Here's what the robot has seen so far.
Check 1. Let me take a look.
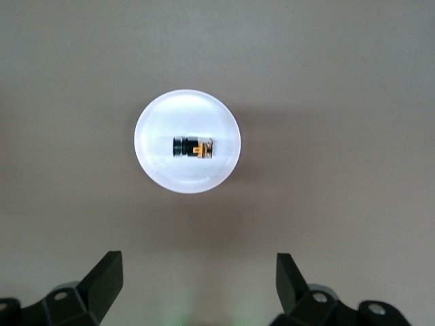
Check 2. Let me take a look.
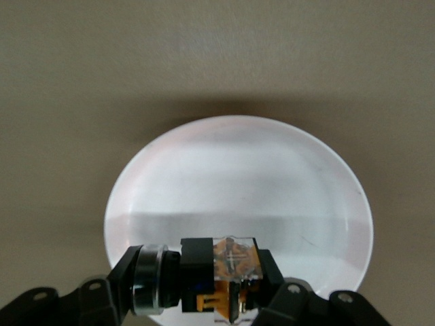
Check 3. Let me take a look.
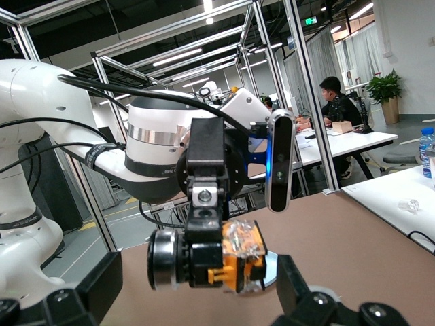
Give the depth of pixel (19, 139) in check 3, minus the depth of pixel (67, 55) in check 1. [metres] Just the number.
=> 0.096
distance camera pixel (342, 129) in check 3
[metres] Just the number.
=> 2.533
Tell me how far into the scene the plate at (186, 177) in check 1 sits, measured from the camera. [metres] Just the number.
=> 0.496
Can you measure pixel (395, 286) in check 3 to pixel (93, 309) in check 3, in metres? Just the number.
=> 0.752
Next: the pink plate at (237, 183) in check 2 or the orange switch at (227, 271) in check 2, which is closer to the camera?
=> orange switch
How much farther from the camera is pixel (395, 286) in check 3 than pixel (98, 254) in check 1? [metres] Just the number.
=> 0.086
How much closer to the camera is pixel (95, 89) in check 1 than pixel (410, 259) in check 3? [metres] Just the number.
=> 0.261
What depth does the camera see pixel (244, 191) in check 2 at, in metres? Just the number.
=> 0.191
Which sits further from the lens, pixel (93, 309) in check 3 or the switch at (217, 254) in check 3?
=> switch at (217, 254) in check 3
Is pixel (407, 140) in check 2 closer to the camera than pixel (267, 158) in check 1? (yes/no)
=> Yes
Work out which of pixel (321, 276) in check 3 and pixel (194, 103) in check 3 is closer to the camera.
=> pixel (194, 103) in check 3
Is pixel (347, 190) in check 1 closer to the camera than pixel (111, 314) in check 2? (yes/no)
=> No
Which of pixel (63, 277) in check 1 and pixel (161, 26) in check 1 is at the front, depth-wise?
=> pixel (161, 26) in check 1
